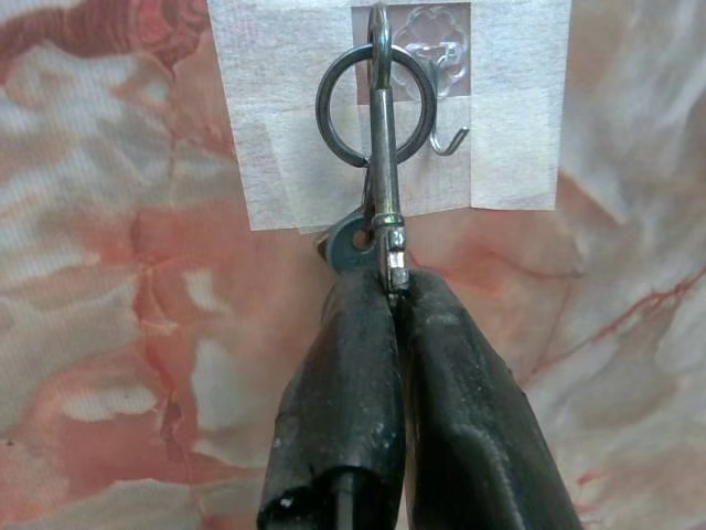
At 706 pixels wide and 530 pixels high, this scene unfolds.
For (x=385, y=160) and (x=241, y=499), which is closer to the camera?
(x=385, y=160)

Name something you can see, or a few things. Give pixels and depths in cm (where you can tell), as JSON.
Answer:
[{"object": "hook", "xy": [444, 151], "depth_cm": 13.4}, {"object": "keys", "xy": [375, 166]}]

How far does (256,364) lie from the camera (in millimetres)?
145

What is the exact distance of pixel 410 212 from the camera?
13.9cm

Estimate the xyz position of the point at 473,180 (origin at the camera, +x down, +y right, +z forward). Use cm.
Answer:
(-2.5, 3.9, 14.1)

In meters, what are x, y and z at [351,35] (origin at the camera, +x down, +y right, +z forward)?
(-0.058, 0.000, 0.114)

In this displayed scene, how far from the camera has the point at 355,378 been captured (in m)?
0.061

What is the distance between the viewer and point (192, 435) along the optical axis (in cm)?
14.8

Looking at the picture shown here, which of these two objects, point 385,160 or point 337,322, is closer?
point 337,322

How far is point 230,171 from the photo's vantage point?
0.119 m

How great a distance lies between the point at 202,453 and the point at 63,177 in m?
0.100

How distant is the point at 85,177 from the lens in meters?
0.109

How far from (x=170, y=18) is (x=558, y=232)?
139mm

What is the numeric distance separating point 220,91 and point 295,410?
83 millimetres

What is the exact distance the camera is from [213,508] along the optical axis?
0.164 meters

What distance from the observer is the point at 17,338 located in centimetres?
11.8

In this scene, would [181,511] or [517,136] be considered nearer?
[517,136]

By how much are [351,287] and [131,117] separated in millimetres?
69
